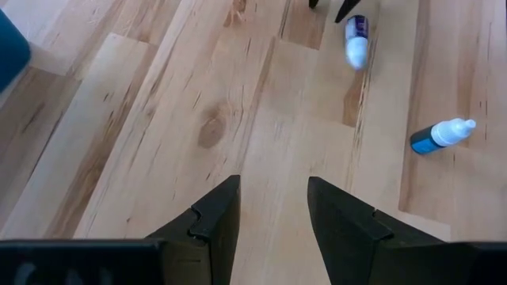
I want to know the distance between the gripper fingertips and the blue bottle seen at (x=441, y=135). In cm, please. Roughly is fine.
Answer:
It measures 15 cm.
